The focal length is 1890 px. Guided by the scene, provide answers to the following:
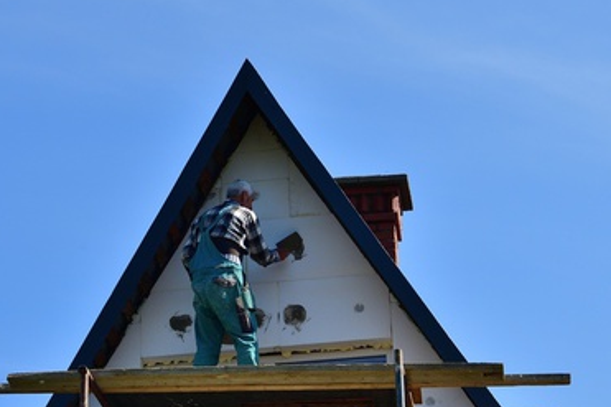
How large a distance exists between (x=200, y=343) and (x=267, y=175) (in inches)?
77.4

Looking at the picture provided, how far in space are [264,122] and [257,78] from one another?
19.3 inches

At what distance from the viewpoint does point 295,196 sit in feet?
56.6

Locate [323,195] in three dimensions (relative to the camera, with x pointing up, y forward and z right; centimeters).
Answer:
(7, 1682, 16)

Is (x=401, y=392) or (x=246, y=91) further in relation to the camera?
(x=246, y=91)

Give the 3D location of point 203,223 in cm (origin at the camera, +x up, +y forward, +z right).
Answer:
(-17, 1641, -89)

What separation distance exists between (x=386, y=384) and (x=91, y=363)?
9.69ft

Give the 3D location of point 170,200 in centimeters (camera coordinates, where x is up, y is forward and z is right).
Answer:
(3, 1694, -121)

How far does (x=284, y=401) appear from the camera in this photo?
1562 cm

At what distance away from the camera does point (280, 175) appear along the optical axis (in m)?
17.4

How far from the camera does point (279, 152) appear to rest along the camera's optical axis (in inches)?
689

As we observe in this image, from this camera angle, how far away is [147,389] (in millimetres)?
15067

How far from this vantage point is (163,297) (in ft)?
55.7

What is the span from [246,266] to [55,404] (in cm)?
213

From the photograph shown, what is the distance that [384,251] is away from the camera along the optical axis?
16.4 m

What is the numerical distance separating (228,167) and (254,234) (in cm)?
121

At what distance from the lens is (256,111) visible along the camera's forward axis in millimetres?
17438

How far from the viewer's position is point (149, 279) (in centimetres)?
1693

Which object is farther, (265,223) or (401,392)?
(265,223)

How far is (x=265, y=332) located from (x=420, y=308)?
1448 mm
